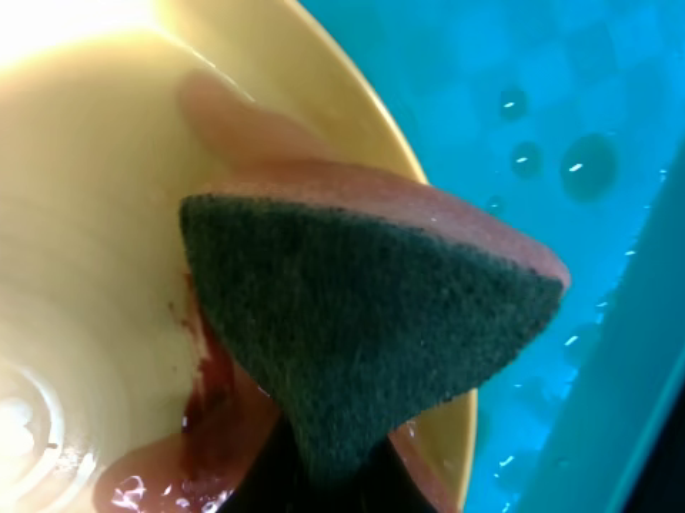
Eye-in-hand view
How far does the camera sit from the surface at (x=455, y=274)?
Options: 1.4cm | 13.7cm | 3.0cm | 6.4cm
6.4cm
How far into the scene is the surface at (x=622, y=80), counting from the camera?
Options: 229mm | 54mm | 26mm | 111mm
111mm
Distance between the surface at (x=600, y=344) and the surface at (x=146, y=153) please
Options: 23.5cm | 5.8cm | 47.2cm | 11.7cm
11.7cm
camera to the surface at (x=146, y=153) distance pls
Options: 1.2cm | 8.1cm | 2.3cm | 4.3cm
8.1cm
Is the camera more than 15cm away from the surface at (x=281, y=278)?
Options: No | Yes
No
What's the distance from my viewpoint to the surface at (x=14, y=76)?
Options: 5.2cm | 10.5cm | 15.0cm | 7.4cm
7.4cm
